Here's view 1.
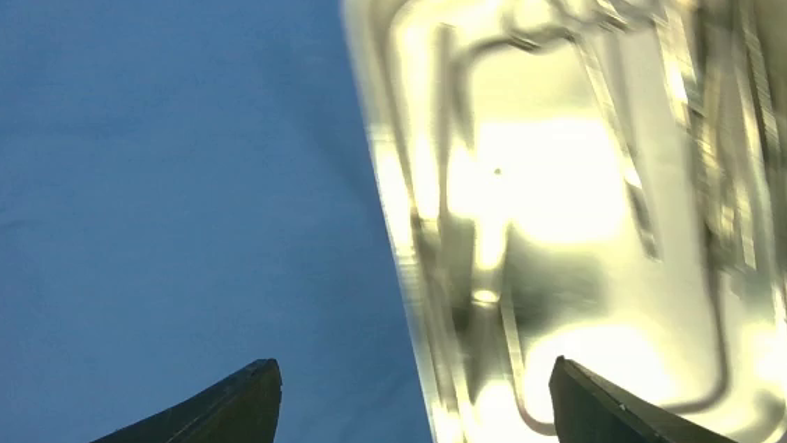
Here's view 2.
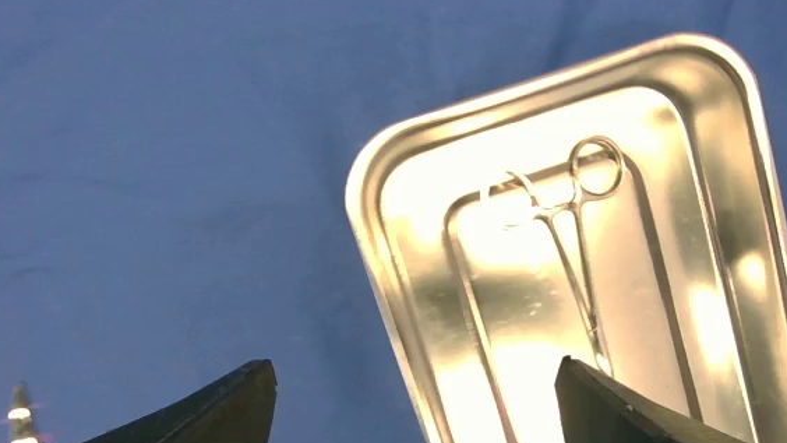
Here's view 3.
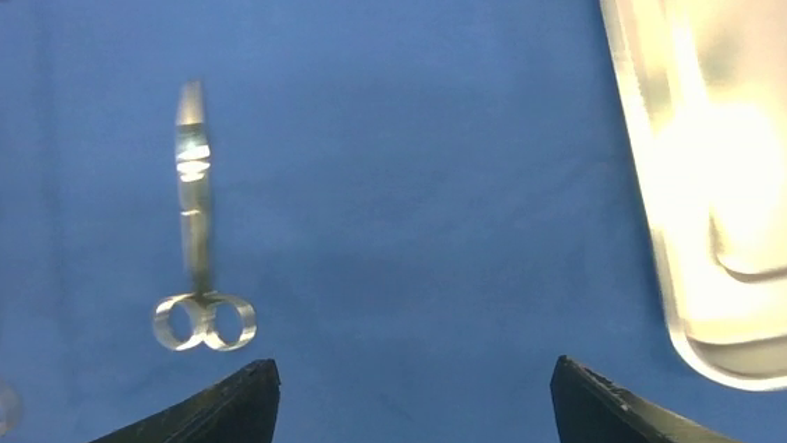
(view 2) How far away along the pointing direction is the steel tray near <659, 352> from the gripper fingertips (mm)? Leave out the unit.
66

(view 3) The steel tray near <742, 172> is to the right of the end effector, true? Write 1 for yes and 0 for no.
1

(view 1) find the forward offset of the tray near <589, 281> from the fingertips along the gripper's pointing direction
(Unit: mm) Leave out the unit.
78

